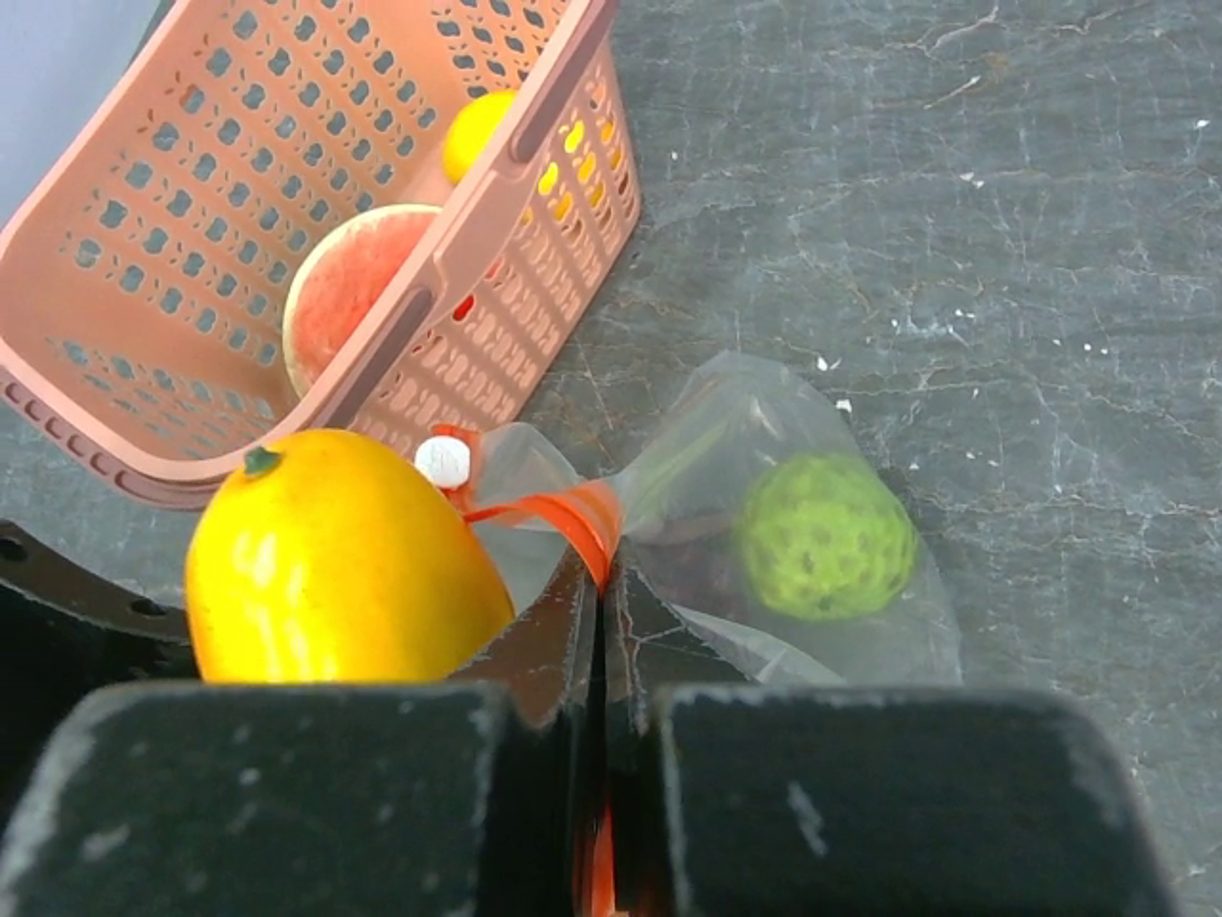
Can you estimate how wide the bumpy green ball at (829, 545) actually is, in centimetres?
8 centimetres.
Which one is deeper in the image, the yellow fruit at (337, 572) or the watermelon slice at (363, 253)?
The watermelon slice.
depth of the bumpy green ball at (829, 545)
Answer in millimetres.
337 millimetres.
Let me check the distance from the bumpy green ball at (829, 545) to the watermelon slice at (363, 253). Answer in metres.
0.29 metres.
